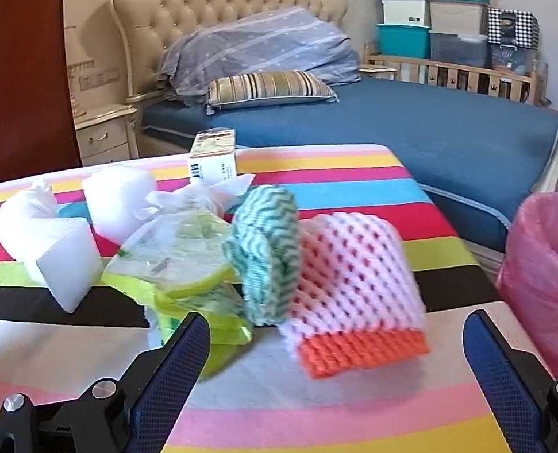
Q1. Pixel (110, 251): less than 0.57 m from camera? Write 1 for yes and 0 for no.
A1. 1

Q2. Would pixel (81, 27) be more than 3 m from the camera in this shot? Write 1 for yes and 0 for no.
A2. 0

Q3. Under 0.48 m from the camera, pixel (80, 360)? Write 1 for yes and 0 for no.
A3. 1

